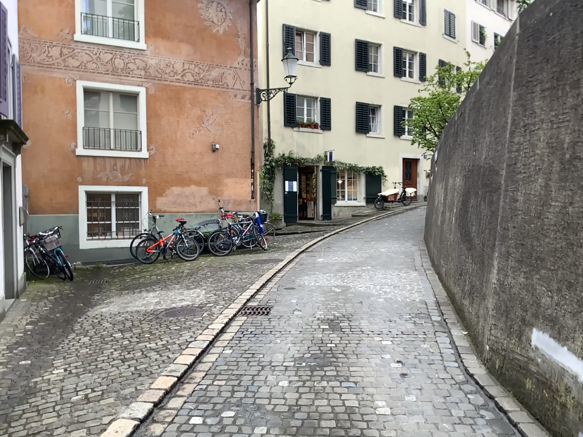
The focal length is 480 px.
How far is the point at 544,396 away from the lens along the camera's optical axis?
9.66ft

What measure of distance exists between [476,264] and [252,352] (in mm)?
2204

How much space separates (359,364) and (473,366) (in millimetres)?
900

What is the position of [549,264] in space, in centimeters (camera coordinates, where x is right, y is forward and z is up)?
(164, 303, -28)

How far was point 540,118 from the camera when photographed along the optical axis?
337cm

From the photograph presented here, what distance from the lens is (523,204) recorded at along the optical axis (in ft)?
11.3

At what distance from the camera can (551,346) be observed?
287cm

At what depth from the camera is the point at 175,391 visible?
3.46 m

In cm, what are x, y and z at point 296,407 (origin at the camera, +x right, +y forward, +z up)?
(6, 324, -126)

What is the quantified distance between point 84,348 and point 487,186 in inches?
158

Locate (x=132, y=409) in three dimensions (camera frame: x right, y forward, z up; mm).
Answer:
(-1014, 3178, -1254)

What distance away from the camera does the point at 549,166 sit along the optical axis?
3154mm

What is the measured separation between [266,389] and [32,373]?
1968 mm

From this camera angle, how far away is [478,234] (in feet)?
14.8

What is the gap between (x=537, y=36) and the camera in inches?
139

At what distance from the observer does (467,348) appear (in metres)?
4.24
